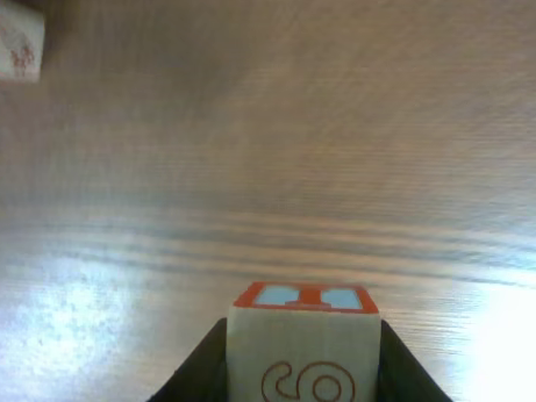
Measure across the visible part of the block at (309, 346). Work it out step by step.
Physical size ≈ 3.0 cm
Endpoints: (227, 346), (379, 346)
Size in pixels = 379 - 227 = 152 px
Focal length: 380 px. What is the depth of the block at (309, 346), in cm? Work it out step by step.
Depth = focal length × physical size / size in pixels = 380 × 3.0 / 152 = 7.5 cm
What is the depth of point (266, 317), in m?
0.07
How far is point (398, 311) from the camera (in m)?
0.20
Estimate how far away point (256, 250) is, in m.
0.21
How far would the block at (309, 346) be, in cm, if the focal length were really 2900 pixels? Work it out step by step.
Depth = focal length × physical size / size in pixels = 2900 × 3.0 / 152 = 57.2 cm
